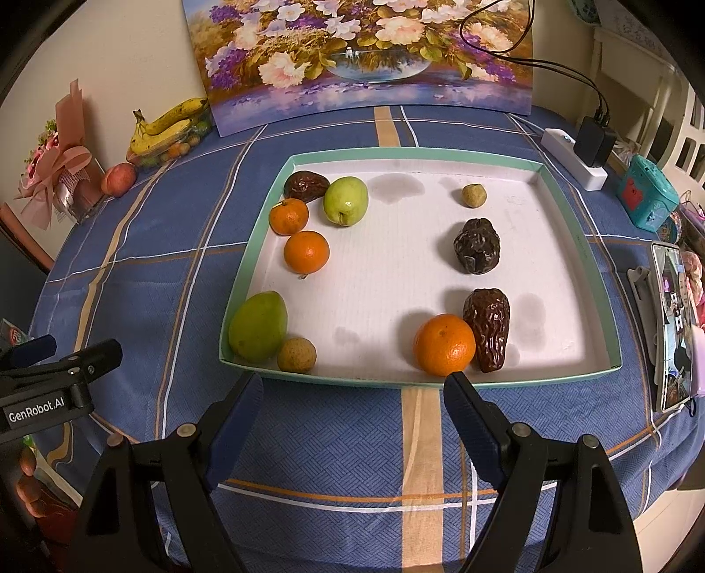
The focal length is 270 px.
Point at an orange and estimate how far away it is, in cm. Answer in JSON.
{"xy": [444, 345], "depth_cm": 14.7}
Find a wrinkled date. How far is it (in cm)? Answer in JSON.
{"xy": [487, 329], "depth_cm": 15.3}
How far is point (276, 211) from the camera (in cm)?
22.4
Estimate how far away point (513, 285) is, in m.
0.189
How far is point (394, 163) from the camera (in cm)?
26.2
